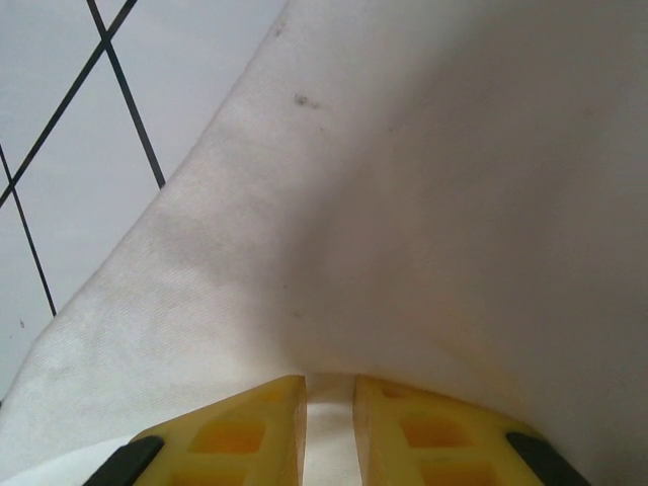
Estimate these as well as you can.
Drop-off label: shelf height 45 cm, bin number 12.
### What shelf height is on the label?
The shelf height on the label is 45 cm.

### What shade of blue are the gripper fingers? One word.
Yellow

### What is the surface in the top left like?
It is a white surface crossed by dark lines, like tiles.

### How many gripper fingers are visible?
Two gripper fingers are visible.

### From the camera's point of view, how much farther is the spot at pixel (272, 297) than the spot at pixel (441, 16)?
0.036 metres

